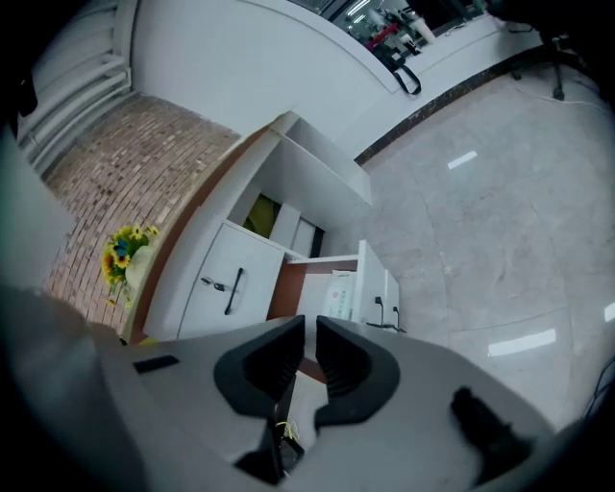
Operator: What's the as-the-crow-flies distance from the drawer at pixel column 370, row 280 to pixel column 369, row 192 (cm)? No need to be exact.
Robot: Best guess: 80 cm.
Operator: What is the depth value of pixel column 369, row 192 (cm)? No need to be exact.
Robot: It's roughly 89 cm from the lens.
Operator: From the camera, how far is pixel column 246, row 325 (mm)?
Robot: About 305 mm from the camera.
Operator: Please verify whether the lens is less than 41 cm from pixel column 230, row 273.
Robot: yes
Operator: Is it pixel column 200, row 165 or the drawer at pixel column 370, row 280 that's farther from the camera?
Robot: Pixel column 200, row 165 sits farther back.
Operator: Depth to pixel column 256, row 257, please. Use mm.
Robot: Roughly 367 mm from the viewpoint.
